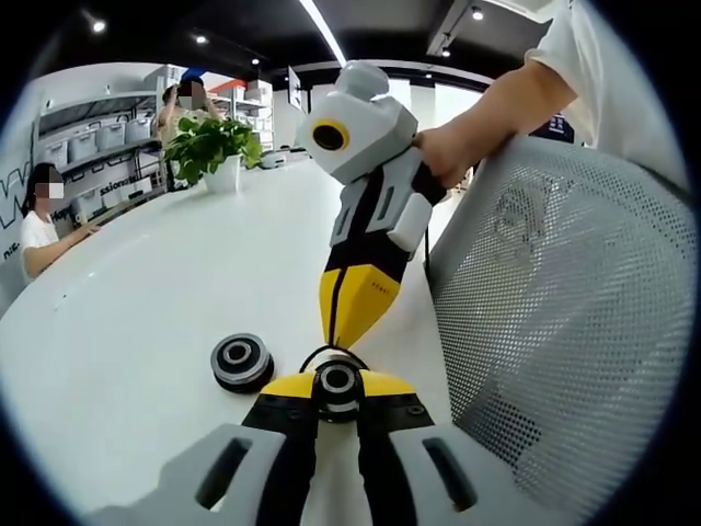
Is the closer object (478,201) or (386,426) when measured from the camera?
(386,426)

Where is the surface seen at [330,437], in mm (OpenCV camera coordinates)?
(-8, 96, 104)

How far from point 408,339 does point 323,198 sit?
1.434 ft

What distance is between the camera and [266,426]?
61 millimetres

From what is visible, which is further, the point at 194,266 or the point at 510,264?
the point at 194,266

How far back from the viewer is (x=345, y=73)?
0.122 meters

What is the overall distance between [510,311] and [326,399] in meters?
0.141

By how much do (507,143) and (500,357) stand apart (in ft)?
0.705

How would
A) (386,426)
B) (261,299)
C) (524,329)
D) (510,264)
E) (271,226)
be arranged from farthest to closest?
(271,226) → (261,299) → (510,264) → (524,329) → (386,426)

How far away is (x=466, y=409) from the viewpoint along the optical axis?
0.403ft

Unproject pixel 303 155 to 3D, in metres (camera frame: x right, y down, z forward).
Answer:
(-0.384, -1.033, 1.950)

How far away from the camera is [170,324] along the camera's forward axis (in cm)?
17.1

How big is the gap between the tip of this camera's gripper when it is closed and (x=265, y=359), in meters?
0.058

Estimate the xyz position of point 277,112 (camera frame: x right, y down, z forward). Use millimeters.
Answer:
(-1636, -3725, 4525)

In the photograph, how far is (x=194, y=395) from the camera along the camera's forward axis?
0.116 meters

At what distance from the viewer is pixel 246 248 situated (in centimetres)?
31.0

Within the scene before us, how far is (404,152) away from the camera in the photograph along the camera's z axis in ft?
0.468

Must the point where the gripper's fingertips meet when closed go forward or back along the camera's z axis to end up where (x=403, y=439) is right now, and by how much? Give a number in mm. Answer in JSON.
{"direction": "back", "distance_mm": 62}

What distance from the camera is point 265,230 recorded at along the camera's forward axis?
36.8 centimetres

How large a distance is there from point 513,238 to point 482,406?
0.137 metres

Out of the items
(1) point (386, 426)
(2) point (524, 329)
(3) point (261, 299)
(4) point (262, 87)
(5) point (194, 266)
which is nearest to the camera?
(1) point (386, 426)

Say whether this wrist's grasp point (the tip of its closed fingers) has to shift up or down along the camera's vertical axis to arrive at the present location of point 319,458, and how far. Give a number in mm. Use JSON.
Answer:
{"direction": "down", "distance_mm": 45}

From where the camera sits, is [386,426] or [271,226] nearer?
[386,426]

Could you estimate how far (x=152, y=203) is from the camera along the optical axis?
751 mm

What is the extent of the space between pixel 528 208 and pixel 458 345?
0.135m

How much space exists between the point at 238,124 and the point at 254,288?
72.2 centimetres

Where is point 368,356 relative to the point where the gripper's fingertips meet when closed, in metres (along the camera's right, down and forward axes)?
(0.013, 0.006, 0.041)
